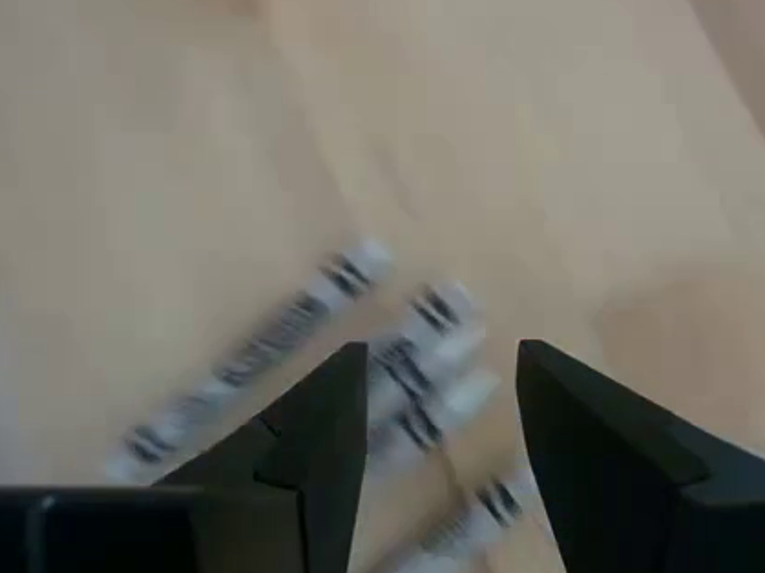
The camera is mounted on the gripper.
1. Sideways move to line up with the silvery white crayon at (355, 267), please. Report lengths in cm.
2.1 cm to the left, approximately.
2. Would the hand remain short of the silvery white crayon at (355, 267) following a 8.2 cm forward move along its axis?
No
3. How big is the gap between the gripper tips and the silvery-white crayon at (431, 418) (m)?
approx 0.037 m
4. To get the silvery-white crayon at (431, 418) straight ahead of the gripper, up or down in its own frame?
It's down in the gripper's frame.
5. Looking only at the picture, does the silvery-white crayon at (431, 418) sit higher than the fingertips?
No.
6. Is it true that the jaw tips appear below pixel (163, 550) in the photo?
No.
